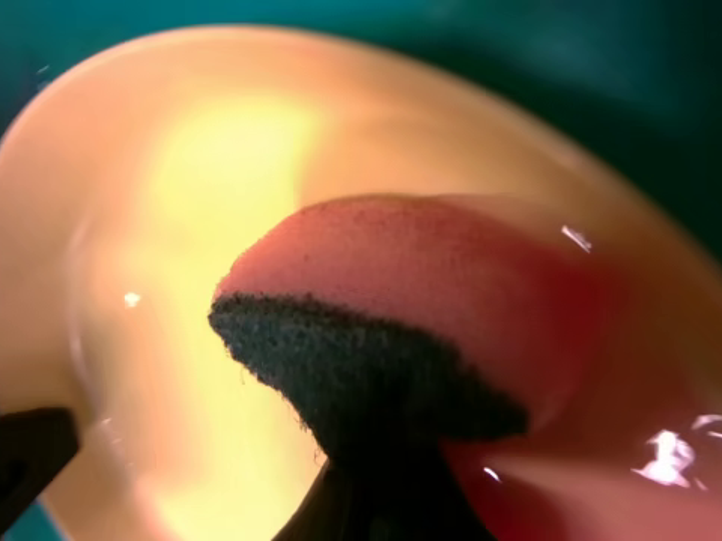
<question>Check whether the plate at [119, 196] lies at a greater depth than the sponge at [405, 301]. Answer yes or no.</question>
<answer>Yes.</answer>
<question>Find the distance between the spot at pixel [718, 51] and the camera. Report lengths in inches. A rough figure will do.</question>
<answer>From the viewpoint of this photo, the spot at pixel [718, 51] is 2 in away.</answer>
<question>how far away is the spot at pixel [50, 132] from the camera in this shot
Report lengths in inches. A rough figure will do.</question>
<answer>The spot at pixel [50, 132] is at a depth of 4 in.</answer>
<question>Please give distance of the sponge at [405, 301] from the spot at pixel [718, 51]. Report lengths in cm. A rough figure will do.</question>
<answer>distance from the sponge at [405, 301] to the spot at pixel [718, 51] is roughly 5 cm</answer>
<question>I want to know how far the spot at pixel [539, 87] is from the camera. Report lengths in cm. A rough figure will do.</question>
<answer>The spot at pixel [539, 87] has a depth from the camera of 7 cm.</answer>
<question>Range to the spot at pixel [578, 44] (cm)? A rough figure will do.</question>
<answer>Seen from the camera, the spot at pixel [578, 44] lies at a depth of 7 cm.</answer>
